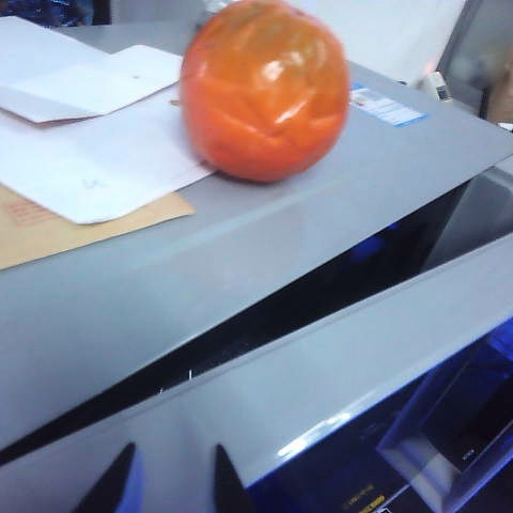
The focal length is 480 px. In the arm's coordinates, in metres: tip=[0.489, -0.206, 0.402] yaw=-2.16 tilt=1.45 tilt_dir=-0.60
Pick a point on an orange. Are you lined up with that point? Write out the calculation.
Orange: pixel (263, 89)
Where the gripper would land, going straight down: (170, 494)
Gap right in the picture ≈ 0.020 m
Gap up in the picture ≈ 0.134 m
Picture right, in the arm's axes = (cos(yaw), sin(yaw)) = (cos(-2.16), sin(-2.16)) = (-0.556, -0.831)
Picture up, in the arm's axes = (-sin(yaw), cos(yaw)) = (0.831, -0.556)
Move = gap right * picture right + gap up * picture up = 0.020 * (-0.556, -0.831) + 0.134 * (0.831, -0.556) = (0.100, -0.091) m
Goal = tip + move = (0.489, -0.206) + (0.100, -0.091) = (0.589, -0.297) m
Length of the move = sqrt(0.100^2 + (-0.091)^2) = 0.135 m
Lined up (within 0.02 m)? 0.135 >= 0.02, so no
